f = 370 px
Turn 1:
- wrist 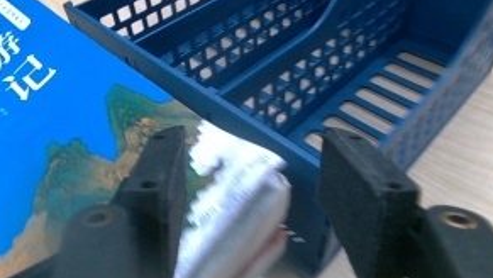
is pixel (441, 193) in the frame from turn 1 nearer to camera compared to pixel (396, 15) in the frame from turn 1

yep

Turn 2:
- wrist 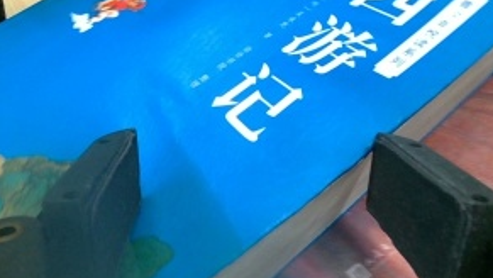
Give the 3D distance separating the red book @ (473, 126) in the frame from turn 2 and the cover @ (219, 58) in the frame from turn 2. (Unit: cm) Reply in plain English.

I get 9.4 cm.

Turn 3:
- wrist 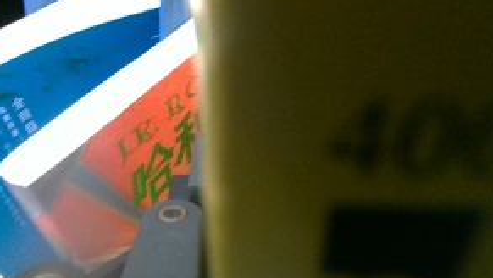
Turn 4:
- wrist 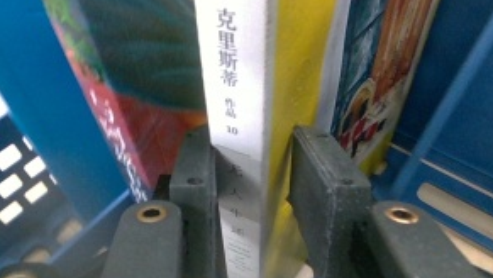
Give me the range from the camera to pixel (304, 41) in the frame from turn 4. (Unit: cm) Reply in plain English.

Pixel (304, 41) in the frame from turn 4 sits about 7.9 cm away.

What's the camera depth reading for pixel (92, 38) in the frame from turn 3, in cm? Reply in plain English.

Pixel (92, 38) in the frame from turn 3 sits about 17.1 cm away.

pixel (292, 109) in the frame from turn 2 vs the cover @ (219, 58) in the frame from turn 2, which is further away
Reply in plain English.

That would be the cover @ (219, 58) in the frame from turn 2.

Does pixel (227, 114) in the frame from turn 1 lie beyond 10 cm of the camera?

yep

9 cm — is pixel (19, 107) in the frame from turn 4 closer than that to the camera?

nope

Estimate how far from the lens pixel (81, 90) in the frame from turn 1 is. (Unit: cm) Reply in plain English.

Roughly 17.4 cm from the viewpoint.

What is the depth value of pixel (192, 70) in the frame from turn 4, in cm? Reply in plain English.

I'd say 10.7 cm.

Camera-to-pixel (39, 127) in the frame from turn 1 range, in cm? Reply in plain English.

It's roughly 16.8 cm from the lens.

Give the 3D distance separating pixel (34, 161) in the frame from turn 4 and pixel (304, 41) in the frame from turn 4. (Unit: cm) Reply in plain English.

Estimated: 19.1 cm.

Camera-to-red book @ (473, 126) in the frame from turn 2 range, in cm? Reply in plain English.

Around 13.8 cm.

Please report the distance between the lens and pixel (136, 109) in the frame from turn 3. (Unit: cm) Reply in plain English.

The camera is 12.6 cm from pixel (136, 109) in the frame from turn 3.

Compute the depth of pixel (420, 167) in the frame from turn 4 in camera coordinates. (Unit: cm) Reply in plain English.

It's 25.8 cm away.

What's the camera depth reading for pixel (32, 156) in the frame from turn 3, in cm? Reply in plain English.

10.5 cm from the camera.

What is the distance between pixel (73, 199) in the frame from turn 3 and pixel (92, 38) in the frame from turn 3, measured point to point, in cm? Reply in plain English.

9.0 cm

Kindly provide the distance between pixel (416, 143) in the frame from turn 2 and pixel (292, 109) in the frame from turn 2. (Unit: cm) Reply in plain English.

Around 3.2 cm, point to point.

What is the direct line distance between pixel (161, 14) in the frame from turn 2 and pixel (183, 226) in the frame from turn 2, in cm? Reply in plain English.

Roughly 10.4 cm.

